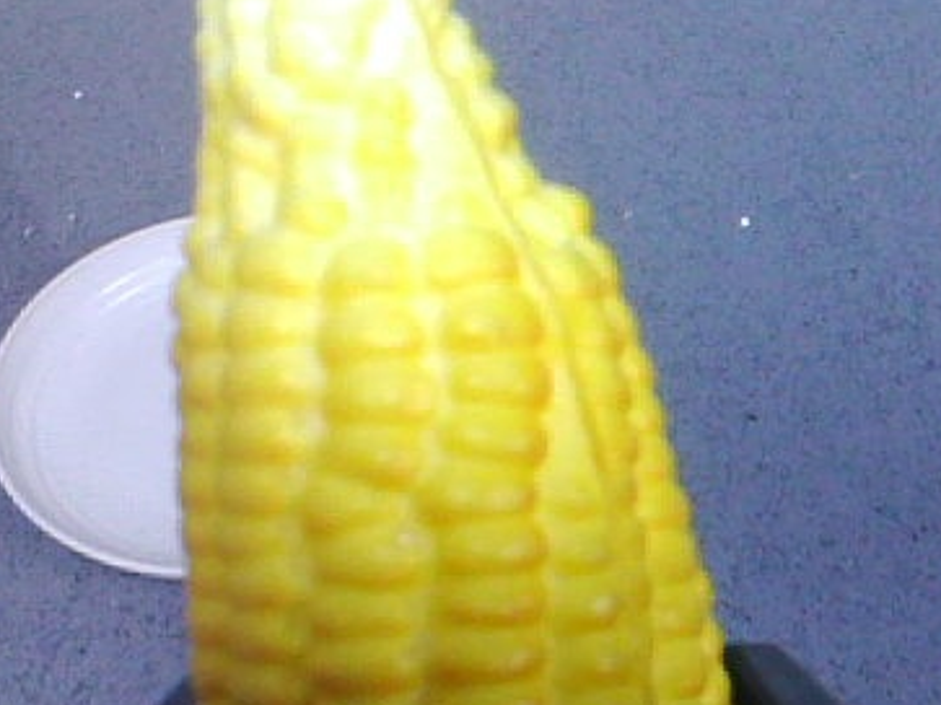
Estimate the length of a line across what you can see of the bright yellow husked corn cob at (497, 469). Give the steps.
True size ≈ 3.9 cm
Opposite edges: (181, 495), (670, 456)
Size in pixels = √((670 − 181)² + (495 − 456)²) = 491 px
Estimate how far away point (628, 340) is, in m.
0.105
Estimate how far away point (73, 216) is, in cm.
63.7
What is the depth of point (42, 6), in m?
0.748
